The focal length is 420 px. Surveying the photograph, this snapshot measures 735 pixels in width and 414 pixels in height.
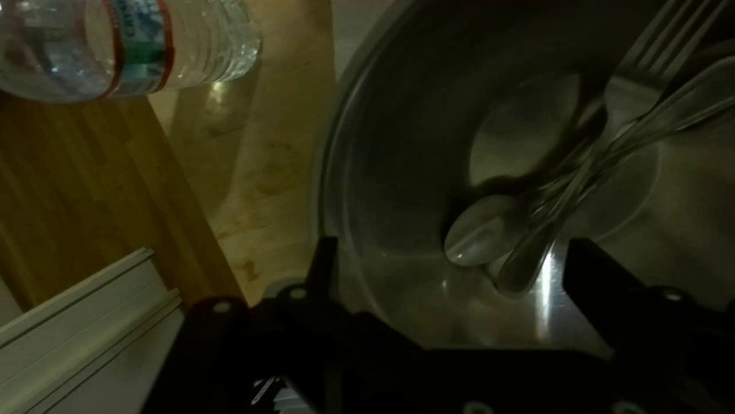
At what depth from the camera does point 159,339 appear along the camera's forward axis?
157.2 centimetres

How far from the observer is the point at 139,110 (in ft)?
4.72

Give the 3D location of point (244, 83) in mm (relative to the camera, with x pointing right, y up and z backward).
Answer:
(-100, 100, -334)

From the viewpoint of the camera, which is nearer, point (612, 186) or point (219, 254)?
point (612, 186)

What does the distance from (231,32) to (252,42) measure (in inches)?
1.01

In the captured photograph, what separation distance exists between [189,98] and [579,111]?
11.77 inches

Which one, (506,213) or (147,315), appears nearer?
(506,213)

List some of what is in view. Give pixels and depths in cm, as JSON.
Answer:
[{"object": "fork", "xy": [623, 106], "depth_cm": 22.6}, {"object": "spoon", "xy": [483, 230], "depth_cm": 28.1}]

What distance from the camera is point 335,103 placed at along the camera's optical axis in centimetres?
18.5

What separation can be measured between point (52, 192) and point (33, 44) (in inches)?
74.49

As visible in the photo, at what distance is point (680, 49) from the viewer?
0.20 m

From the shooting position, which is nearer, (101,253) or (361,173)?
(361,173)

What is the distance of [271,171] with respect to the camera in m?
0.35

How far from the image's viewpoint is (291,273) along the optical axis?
1.261 ft

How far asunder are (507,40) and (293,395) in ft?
1.22

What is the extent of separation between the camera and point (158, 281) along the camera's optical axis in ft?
5.42

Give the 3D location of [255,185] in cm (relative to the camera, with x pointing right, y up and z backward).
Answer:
(-9.9, 2.0, -36.4)

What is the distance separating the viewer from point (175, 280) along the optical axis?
165.6 centimetres
